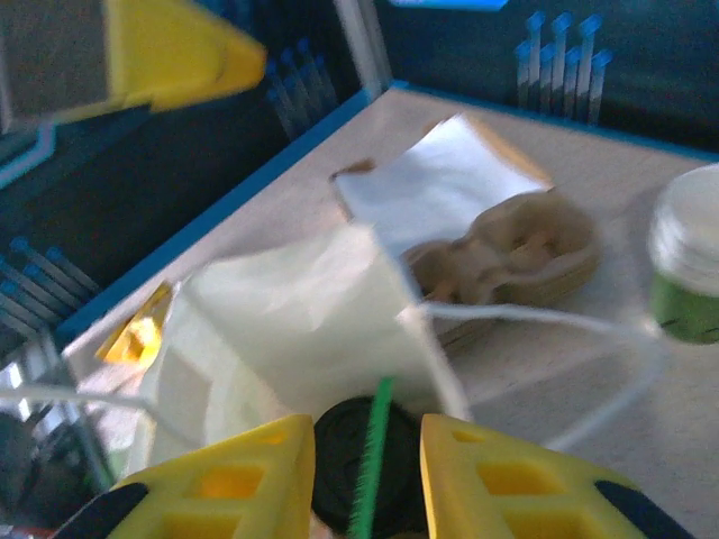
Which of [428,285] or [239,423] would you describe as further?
[428,285]

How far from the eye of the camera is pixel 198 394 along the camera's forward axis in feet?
0.731

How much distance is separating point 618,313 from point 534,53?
391 millimetres

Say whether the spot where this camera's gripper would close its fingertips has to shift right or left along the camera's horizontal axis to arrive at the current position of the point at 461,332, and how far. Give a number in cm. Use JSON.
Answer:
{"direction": "right", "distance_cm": 8.5}

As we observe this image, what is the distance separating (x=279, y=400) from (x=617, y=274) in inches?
14.05

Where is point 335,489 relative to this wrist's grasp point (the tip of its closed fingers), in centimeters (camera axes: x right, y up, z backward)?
(-1.7, -9.8, -17.6)

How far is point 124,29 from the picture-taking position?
0.419 feet

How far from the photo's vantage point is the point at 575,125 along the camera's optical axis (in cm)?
62.2

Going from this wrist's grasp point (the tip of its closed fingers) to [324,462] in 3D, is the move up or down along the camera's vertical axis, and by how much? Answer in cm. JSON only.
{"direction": "down", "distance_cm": 8.6}

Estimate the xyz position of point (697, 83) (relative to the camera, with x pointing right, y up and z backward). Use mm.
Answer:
(375, 213, -486)

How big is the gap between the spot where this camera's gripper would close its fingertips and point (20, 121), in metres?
0.141

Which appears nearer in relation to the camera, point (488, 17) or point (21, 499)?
point (21, 499)

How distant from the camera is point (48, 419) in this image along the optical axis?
55.0 cm

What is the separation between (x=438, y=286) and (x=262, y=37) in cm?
53.1

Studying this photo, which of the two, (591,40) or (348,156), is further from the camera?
(348,156)

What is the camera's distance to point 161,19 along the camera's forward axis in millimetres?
133

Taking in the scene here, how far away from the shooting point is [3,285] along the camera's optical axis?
24.39 inches

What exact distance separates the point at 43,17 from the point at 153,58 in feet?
0.094

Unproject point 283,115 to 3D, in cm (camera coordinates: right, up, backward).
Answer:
(-14.0, 28.8, -79.5)

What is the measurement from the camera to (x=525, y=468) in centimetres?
7.0

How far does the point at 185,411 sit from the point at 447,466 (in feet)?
0.568

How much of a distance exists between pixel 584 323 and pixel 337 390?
262 millimetres

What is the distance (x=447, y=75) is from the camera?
75.2 cm

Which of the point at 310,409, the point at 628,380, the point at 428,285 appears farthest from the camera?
the point at 428,285

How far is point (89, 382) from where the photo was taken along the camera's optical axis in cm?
57.5

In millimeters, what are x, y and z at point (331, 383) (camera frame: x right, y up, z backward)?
(-20, -76, -306)

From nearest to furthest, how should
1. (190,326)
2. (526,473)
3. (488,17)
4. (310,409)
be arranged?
(526,473), (190,326), (310,409), (488,17)
